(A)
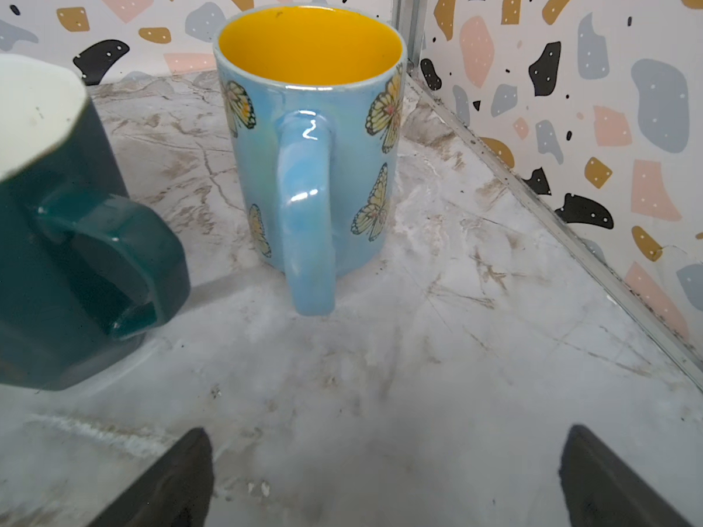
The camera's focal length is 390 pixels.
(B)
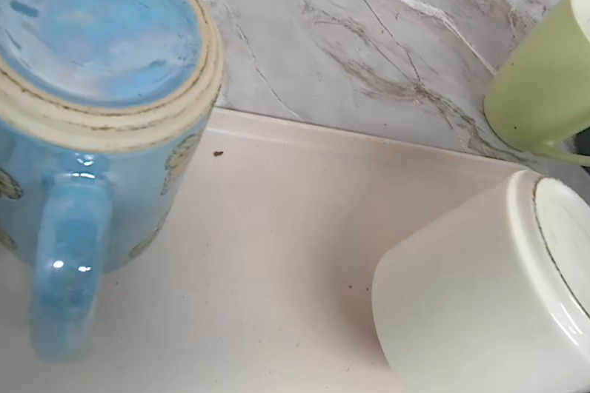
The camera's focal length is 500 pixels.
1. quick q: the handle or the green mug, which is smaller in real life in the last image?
handle
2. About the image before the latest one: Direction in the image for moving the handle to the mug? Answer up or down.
down
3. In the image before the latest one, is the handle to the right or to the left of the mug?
right
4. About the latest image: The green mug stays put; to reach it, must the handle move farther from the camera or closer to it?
farther
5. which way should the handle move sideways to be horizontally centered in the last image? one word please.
right
